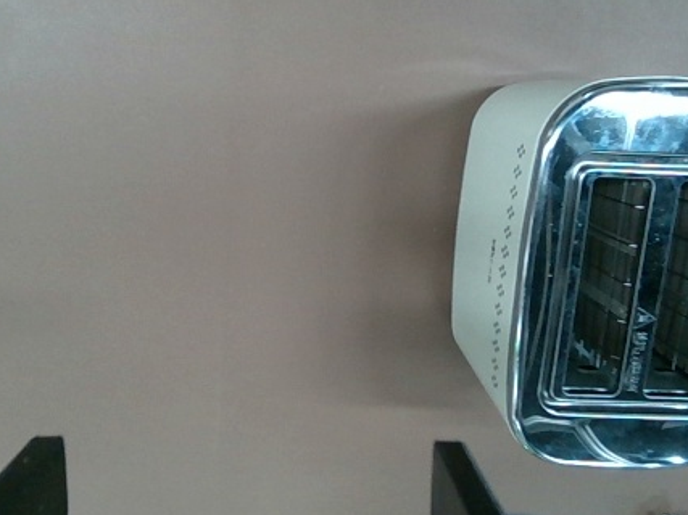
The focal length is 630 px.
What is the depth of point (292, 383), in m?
0.583
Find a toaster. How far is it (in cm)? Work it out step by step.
Position in the image: (622, 201)
Endpoints: (590, 464), (639, 80)
Apparent size = √((639 − 590)² + (464 − 80)²) = 387 px
Actual size ≈ 24.6 cm
Distance from the camera = focal length × actual size / apparent size = 630 × 24.6 / 387 = 40.0 cm
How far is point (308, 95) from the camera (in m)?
0.527
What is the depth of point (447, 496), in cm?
13.4
